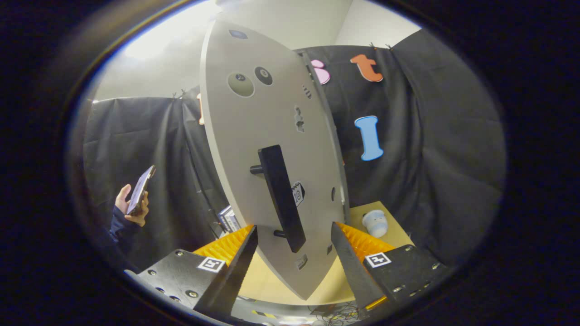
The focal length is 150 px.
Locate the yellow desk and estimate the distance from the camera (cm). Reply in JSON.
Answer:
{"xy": [398, 235], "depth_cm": 49.8}

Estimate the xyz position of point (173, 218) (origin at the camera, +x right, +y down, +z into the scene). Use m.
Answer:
(-0.768, 0.361, 0.672)

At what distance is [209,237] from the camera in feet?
2.825

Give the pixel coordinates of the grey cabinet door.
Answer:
(263,136)

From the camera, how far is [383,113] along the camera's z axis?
2.328ft

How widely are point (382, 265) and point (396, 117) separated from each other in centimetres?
96.2

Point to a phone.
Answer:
(140, 190)

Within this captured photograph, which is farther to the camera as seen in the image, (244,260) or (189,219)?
(189,219)

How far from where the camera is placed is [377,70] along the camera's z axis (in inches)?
23.51

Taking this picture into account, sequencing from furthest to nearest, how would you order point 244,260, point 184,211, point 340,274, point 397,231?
point 184,211 > point 397,231 > point 340,274 > point 244,260

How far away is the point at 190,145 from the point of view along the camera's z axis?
2.677 ft

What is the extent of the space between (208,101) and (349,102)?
2.621ft

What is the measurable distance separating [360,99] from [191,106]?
3.586 feet

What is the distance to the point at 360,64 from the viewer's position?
23.64 inches

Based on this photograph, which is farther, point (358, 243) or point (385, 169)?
point (385, 169)

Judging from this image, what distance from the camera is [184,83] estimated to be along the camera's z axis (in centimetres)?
72.0

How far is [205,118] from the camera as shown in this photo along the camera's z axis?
0.122 m

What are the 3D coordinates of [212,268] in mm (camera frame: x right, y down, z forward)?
(-50, 70, 61)

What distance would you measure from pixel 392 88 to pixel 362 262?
1019 mm

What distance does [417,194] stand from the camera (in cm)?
83.4
